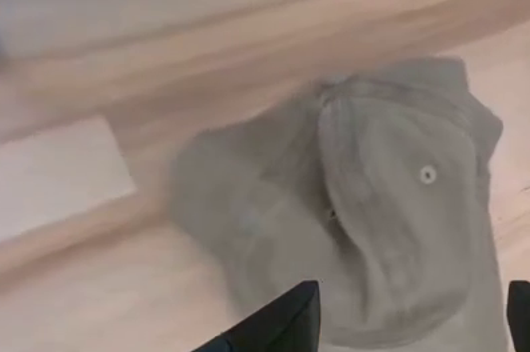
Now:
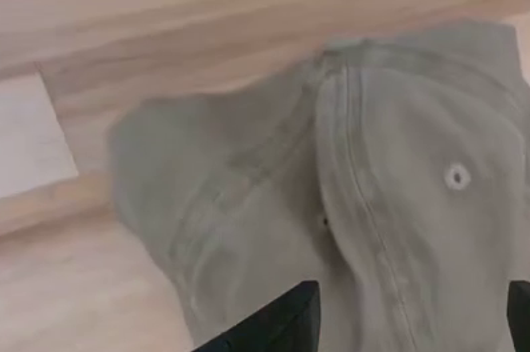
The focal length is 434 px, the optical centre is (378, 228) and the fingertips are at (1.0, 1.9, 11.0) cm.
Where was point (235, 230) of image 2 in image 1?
[269, 224]
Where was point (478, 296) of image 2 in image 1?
[449, 259]
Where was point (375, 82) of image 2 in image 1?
[362, 108]
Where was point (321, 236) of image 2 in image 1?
[330, 224]
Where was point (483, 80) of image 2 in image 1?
[441, 102]
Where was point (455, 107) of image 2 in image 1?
[422, 124]
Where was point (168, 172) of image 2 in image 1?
[220, 186]
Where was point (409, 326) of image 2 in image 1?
[401, 283]
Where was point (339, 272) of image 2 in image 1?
[345, 250]
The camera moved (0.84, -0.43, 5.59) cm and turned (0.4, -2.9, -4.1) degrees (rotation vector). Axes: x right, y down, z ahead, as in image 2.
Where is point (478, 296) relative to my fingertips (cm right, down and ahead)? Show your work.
Same point in image 1: (449, 259)
Lens distortion: small
Corrected for the turn = (449, 259) rotated by (-0.4, 2.9, 4.1) degrees = (469, 268)
Shift in y = 268 - 296 = -28 px
Pixels from centre = 268 - 228 = 40 px
Depth = (focal length * move down - pixels from centre * move ahead) / shift = (434 * (-0.43) - 40 * 5.59) / (-28) = (-186.62 - 223.6) / (-28) = -410.22 / (-28) = 14.7 cm
Right of the camera = (x - centre x) * depth / focal length = (478 - 378) * 14.7 / 434 = 3.4 cm
Down from the camera = (y - centre y) * depth / focal length = (296 - 228) * 14.7 / 434 = 2.3 cm
Offset = (right, down, depth) - fingertips = (3.4, 2.3, 14.7) - (1.0, 1.9, 11.0) = (2.4, 0.4, 3.7) cm
If I closed now, would that point be between the fingertips? no
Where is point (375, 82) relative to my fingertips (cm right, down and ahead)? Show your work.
Same point in image 1: (362, 108)
Lens distortion: small
Corrected for the turn = (362, 108) rotated by (-0.4, 2.9, 4.1) degrees = (392, 111)
Shift in y = 111 - 82 = 29 px
Pixels from centre = 111 - 228 = -117 px
Depth = (focal length * move down - pixels from centre * move ahead) / shift = (434 * (-0.43) - (-117) * 5.59) / 29 = (-186.62 - (-654.03)) / 29 = 467.41 / 29 = 16.1 cm
Right of the camera = (x - centre x) * depth / focal length = (375 - 378) * 16.1 / 434 = -0.1 cm
Down from the camera = (y - centre y) * depth / focal length = (82 - 228) * 16.1 / 434 = -5.4 cm
Offset = (right, down, depth) - fingertips = (-0.1, -5.4, 16.1) - (1.0, 1.9, 11.0) = (-1.1, -7.3, 5.1) cm
If I closed now, would that point be between the fingertips? no
